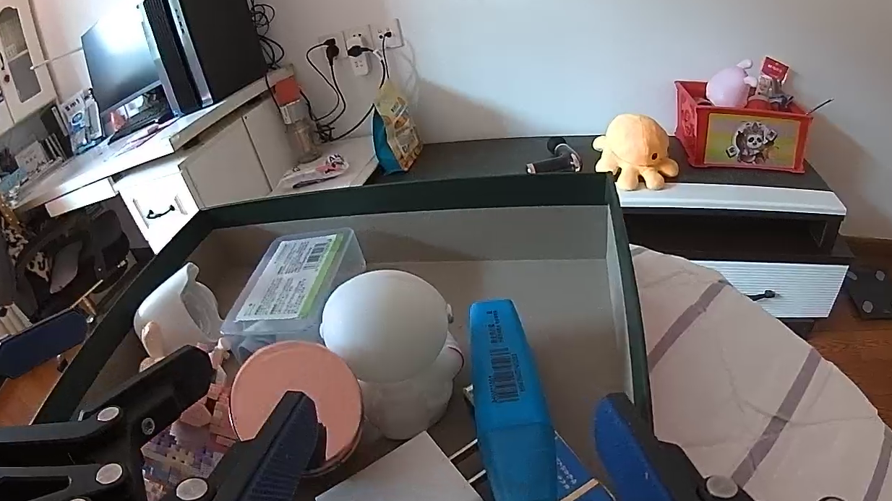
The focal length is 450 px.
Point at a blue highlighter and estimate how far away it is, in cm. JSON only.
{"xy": [507, 405], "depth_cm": 14.7}
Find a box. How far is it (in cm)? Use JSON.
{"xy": [404, 194], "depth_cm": 24.5}
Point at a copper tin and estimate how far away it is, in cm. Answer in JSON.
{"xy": [290, 368], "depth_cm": 13.9}
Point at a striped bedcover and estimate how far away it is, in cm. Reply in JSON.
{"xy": [786, 405], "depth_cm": 14.7}
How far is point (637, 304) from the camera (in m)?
0.147
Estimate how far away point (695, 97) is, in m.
0.920
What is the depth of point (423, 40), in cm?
105.9
